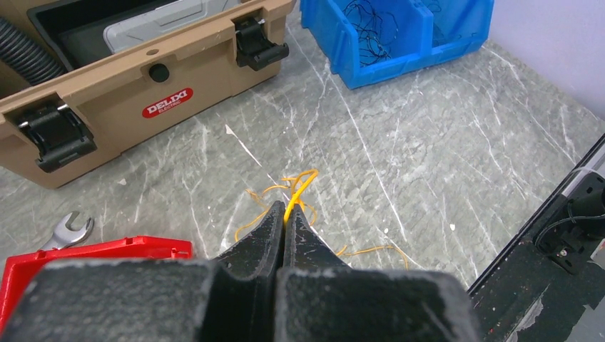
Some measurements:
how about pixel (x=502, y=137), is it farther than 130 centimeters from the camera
No
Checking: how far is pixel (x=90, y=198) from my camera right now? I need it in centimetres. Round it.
44 centimeters
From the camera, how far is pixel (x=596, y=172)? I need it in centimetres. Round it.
54 centimeters
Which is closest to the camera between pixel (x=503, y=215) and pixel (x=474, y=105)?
Pixel (x=503, y=215)
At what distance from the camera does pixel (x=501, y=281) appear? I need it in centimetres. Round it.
44 centimeters
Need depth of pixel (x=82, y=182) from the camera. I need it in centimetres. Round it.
45 centimeters
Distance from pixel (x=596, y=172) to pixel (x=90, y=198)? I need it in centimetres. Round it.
83 centimeters
